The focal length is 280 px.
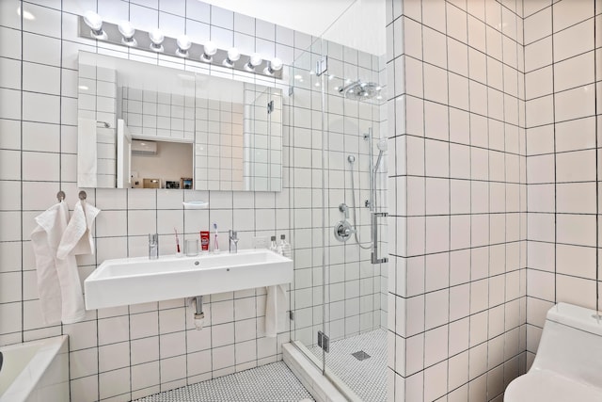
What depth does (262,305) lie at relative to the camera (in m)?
2.04

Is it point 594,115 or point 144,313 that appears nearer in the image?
point 594,115

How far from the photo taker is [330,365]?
1.71m

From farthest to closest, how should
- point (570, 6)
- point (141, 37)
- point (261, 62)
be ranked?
1. point (261, 62)
2. point (141, 37)
3. point (570, 6)

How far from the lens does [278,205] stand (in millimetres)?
2111

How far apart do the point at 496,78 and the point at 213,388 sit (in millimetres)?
2373

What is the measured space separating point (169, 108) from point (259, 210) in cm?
87

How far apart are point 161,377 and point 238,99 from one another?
6.11ft

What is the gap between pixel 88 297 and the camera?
129 cm

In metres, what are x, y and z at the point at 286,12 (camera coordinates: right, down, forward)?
(-0.11, -1.36, 2.04)

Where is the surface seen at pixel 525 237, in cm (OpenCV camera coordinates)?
(121, 20, 152)

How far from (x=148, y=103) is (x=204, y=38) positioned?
0.59m

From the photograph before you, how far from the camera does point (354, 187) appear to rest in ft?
5.42

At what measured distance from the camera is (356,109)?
1619mm

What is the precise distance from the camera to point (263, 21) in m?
2.05

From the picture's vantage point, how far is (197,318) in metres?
1.70

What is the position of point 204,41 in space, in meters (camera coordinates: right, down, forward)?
(-0.64, -1.06, 1.87)

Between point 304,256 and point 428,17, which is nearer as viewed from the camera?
point 428,17

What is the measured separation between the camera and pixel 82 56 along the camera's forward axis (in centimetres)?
155

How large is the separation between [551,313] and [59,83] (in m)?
2.72

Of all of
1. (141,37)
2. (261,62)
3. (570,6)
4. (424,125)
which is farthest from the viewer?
(261,62)

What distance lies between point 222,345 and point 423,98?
74.6 inches

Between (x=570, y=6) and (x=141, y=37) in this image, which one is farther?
(x=141, y=37)
